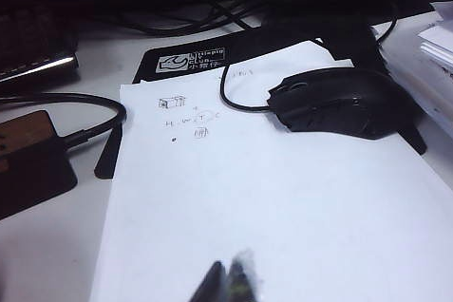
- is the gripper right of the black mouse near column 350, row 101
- no
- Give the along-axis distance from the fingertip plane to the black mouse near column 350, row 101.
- Around 0.23 meters forward.
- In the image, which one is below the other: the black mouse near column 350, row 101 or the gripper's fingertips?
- In the image, the gripper's fingertips are below the black mouse near column 350, row 101.
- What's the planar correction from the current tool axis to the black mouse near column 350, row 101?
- It's 0.07 meters right and 0.10 meters down in the gripper's frame.
